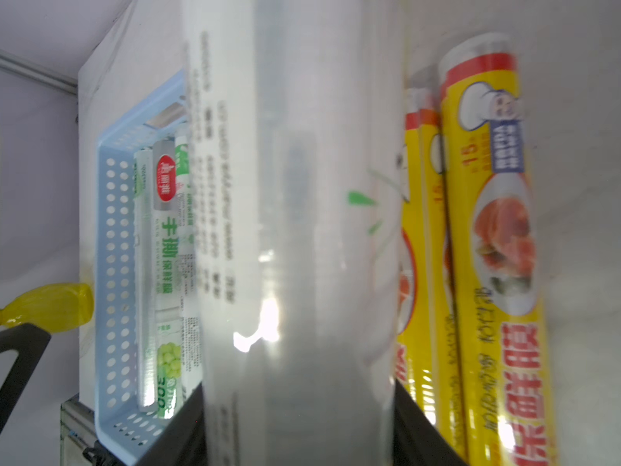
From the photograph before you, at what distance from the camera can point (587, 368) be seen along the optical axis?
6.02 inches

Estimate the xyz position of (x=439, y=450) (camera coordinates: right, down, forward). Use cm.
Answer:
(3.2, 5.0, 6.7)

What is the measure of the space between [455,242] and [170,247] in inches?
11.38

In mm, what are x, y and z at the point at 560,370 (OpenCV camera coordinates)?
(142, 73, 159)

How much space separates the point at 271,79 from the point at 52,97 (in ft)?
3.03

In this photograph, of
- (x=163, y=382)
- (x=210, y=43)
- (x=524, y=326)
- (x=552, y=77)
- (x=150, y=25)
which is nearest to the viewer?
(x=210, y=43)

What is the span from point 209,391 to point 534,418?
16.3 centimetres

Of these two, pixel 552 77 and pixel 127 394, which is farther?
pixel 127 394

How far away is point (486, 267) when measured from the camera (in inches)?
5.84

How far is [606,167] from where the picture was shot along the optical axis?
0.15 m

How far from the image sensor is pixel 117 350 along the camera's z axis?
1.050 ft

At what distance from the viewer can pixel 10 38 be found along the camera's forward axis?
50.4cm

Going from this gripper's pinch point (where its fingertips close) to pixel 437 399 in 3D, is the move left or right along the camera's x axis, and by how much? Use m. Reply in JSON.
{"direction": "right", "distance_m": 0.078}

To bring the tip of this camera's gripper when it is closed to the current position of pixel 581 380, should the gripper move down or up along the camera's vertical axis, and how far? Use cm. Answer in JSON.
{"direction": "down", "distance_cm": 2.7}

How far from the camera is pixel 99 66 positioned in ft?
1.79

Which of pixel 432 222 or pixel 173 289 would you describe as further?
pixel 173 289

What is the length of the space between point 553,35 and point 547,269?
5.12 inches

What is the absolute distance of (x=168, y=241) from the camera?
0.990ft

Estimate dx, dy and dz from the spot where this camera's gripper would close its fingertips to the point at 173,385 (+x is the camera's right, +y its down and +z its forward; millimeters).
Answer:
(-149, 109, 190)

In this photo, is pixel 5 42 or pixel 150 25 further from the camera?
pixel 5 42

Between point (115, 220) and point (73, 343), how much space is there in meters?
0.48

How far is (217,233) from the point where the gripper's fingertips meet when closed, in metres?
0.07

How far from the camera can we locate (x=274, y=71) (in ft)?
0.16

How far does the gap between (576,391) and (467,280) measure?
8.1 cm

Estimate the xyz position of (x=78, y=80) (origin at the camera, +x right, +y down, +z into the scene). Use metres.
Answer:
(-0.581, -0.356, 0.614)

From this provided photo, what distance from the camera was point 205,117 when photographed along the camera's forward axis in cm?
5.3

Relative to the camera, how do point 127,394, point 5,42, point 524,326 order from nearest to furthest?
point 524,326 → point 127,394 → point 5,42
